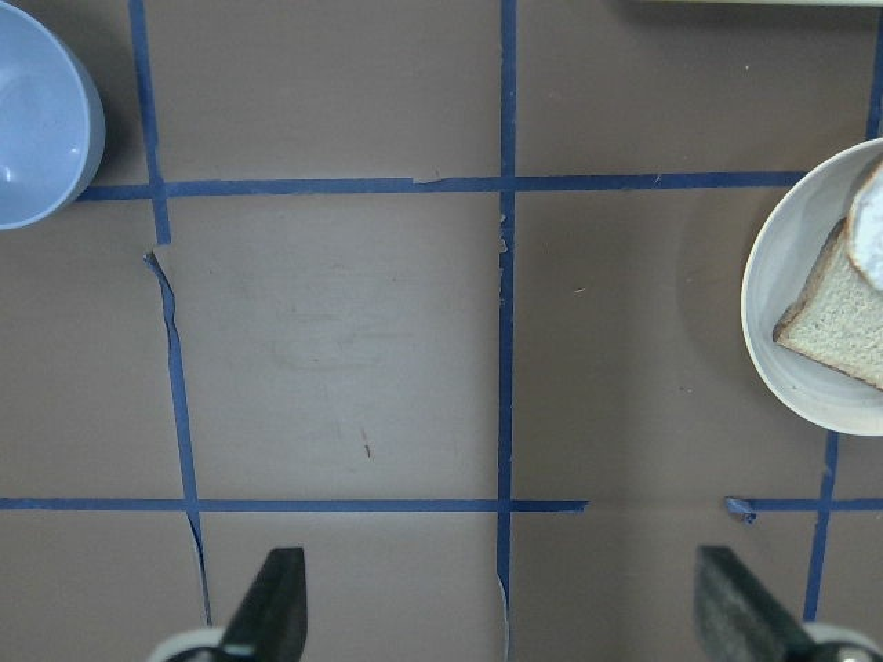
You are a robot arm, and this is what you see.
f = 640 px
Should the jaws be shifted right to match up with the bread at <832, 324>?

yes

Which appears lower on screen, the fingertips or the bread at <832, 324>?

the fingertips

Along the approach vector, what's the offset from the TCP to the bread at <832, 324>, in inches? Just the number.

10.9

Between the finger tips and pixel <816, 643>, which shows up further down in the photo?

pixel <816, 643>

